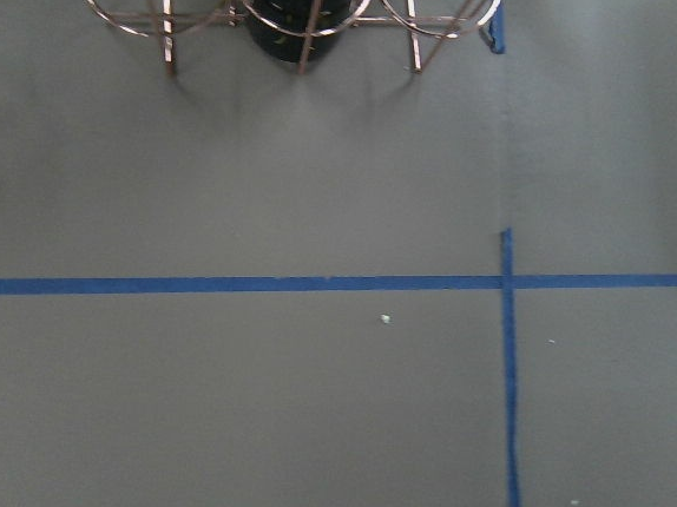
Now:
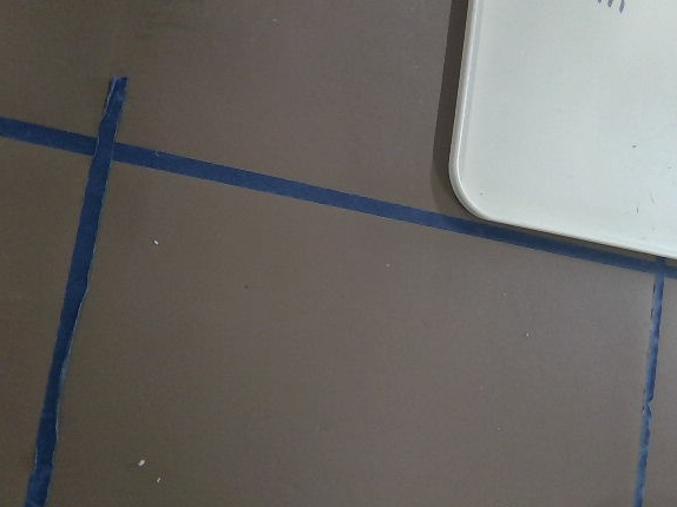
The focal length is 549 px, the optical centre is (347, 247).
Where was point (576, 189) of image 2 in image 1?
out of view
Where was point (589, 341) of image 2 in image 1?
out of view
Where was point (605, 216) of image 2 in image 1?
out of view
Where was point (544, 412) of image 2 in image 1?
out of view
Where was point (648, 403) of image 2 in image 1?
out of view
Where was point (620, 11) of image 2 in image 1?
out of view
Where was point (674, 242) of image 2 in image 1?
out of view
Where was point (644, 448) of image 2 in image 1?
out of view
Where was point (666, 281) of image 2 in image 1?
out of view
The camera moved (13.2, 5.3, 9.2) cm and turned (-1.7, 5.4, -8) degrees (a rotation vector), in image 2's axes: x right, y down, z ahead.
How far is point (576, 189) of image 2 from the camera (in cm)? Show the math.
In image 1: out of view, so can't triangulate
Depth by eye ≈ 38.9 cm
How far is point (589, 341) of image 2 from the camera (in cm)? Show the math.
In image 1: out of view, so can't triangulate
Depth by eye ≈ 39.3 cm
